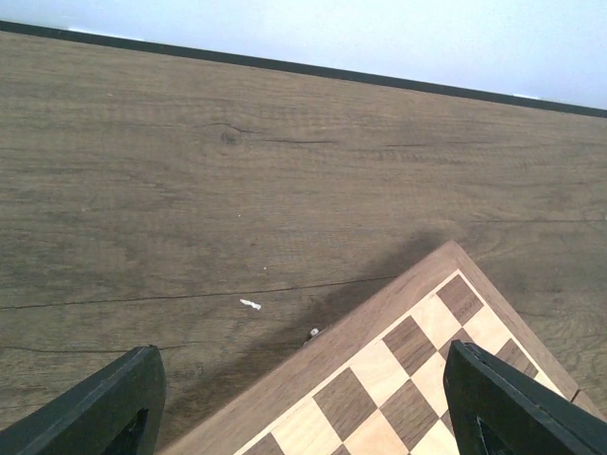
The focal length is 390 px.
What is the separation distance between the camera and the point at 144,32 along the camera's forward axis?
0.365 m

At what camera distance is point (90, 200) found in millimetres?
266

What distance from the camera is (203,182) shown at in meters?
0.301

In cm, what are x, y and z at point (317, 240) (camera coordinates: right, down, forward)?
(1.1, 1.0, 30.7)

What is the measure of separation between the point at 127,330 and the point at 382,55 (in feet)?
1.263

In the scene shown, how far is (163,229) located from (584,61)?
1.865 ft

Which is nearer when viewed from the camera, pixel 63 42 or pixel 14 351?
pixel 14 351

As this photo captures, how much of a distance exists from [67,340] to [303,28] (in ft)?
1.132

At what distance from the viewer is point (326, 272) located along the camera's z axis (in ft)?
0.969

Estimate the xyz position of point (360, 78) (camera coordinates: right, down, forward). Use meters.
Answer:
(0.066, -0.172, 0.446)

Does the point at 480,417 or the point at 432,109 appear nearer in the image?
the point at 480,417

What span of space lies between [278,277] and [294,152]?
0.394 ft

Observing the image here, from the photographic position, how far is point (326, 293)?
0.943 feet

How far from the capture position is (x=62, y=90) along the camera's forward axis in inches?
11.83

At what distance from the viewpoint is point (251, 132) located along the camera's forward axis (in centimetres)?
33.8

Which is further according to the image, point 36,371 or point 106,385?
point 36,371

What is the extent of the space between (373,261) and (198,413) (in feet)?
0.553

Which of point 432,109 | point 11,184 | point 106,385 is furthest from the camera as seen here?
point 432,109

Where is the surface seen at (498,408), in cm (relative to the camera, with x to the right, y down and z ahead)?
(3.6, 3.3, 7.0)

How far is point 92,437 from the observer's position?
65 millimetres

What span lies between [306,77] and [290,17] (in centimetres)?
5.8

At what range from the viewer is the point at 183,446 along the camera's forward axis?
0.195 metres

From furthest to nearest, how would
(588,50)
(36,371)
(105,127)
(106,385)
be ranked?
1. (588,50)
2. (105,127)
3. (36,371)
4. (106,385)
